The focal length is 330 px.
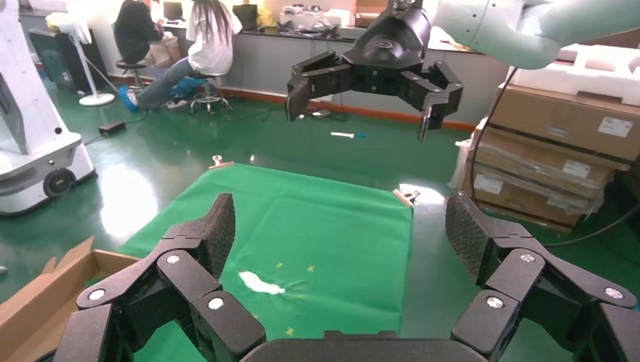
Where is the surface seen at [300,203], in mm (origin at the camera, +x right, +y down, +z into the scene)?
(-51, 46, 836)

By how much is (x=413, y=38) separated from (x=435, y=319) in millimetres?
1411

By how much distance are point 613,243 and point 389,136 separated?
1.93 metres

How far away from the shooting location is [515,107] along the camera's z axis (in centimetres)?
170.4

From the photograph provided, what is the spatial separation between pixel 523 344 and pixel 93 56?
5220mm

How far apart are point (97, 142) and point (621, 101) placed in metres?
3.75

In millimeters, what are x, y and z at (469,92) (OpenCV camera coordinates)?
(1366, -851, 2999)

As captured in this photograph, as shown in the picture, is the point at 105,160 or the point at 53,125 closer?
the point at 53,125

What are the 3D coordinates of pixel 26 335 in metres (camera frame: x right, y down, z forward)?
(-0.464, 0.237, 0.513)

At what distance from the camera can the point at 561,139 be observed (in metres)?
1.68

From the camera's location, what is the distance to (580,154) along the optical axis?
5.502 feet

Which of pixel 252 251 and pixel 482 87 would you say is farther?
pixel 482 87

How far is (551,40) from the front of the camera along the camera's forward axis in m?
0.50

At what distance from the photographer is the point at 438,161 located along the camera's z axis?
2874 millimetres

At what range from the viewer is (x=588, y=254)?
5.925 feet

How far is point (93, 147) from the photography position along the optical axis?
9.322 feet

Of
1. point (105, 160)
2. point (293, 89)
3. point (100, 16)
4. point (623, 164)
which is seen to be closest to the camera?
point (293, 89)

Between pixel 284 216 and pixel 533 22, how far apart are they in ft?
1.98

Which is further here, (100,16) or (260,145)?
(100,16)

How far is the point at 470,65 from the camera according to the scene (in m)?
2.88

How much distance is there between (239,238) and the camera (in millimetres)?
720

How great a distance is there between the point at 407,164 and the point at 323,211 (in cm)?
217.1

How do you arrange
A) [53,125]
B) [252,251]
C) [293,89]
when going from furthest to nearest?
[53,125] → [252,251] → [293,89]
